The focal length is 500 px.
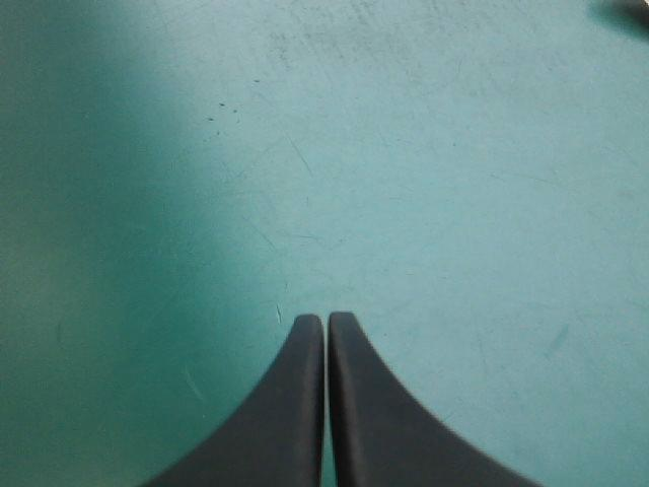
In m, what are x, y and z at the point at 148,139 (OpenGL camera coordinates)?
(-0.105, 0.049, -0.309)

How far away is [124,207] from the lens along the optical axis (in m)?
0.288

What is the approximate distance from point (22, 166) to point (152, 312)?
0.417 feet

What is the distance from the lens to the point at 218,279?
10.53 inches

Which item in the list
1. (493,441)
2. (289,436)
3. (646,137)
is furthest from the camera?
(646,137)

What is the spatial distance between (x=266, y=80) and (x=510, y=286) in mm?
196

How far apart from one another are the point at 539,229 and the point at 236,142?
0.600ft

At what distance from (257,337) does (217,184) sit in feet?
0.310

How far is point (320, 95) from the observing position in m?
0.323

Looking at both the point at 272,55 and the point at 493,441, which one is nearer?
the point at 493,441

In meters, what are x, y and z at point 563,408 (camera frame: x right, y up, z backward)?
(0.114, -0.089, -0.238)

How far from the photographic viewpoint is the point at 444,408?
0.238 meters

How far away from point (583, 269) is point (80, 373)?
26.2 cm

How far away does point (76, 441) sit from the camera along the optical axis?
232 mm

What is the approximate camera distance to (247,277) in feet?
0.879

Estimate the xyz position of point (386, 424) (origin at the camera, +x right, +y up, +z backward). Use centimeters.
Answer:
(1.0, -3.0, -7.2)

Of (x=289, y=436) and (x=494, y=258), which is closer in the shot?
(x=289, y=436)

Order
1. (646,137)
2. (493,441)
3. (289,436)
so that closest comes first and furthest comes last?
(289,436)
(493,441)
(646,137)

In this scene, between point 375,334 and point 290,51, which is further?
point 290,51

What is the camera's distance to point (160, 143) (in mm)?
308

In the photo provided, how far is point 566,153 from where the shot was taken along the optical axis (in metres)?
0.302

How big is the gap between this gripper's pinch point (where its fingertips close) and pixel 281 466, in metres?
0.059

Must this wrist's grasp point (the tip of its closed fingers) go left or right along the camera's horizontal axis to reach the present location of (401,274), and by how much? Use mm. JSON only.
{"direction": "right", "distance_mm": 42}

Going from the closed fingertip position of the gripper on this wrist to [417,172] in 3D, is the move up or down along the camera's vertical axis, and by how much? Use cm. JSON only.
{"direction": "up", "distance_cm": 5.9}

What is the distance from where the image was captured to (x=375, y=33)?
34.7cm

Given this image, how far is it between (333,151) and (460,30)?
5.24 inches

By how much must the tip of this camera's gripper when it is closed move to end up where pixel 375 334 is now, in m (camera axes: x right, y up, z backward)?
(0.026, -0.027, -0.134)
